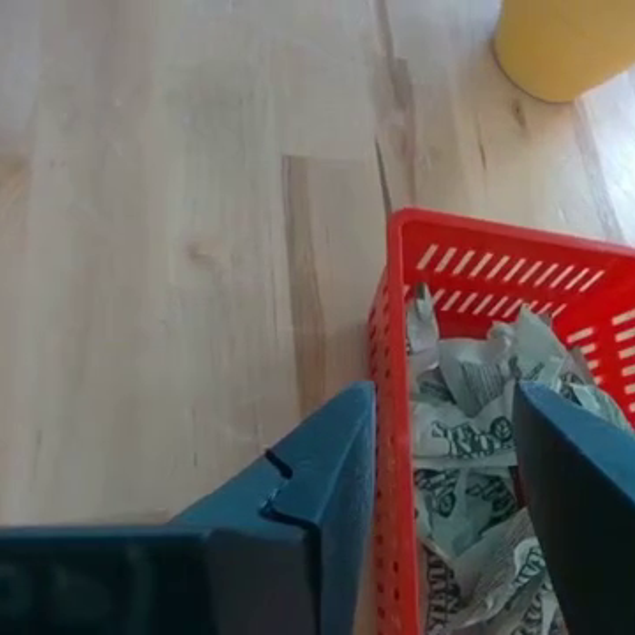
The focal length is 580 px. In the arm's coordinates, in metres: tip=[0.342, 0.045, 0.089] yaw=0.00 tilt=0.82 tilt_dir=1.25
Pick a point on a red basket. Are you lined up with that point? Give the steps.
Red basket: at (489, 265)
Where the gripper would land if lowered vertically: (385, 454)
Gap right in the image ~ 0.042 m
Gap up in the image ~ 0.072 m
Image right, in the arm's axes = (cos(yaw), sin(yaw)) = (cos(0.00), sin(0.00)) = (1.000, 0.000)
Image up, in the arm's axes = (-sin(yaw), cos(yaw)) = (0.000, 1.000)
Move = gap right * image right + gap up * image up = 0.042 * (1.000, 0.000) + 0.072 * (0.000, 1.000) = (0.042, 0.072) m
Goal = tip + move = (0.342, 0.045) + (0.042, 0.072) = (0.384, 0.117) m
Length of the move = sqrt(0.042**2 + 0.072**2) = 0.083 m
Lined up (within 0.02 m)? 0.083 >= 0.02, so no
